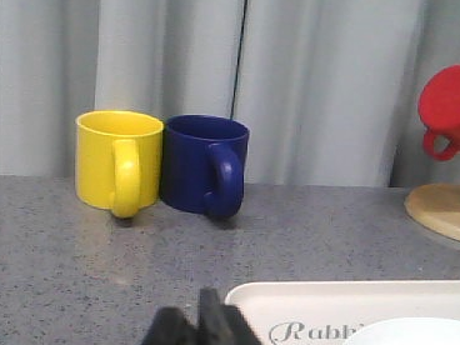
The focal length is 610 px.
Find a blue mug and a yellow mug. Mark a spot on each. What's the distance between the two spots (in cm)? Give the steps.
Blue mug: pixel (203, 160), depth ≈ 59.5 cm
Yellow mug: pixel (116, 171), depth ≈ 56.0 cm
Offset in the image plane ≈ 8.0 cm
Depth offset = 59.5 − 56.0 = 3.5 cm
Distance = √(offset in the image plane² + depth offset²) = √(8.0² + 3.5²) = 8.7 cm
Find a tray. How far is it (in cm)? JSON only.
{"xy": [303, 321], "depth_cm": 45.7}
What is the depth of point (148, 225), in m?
0.586
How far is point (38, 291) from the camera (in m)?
0.465
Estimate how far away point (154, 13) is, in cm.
63.7
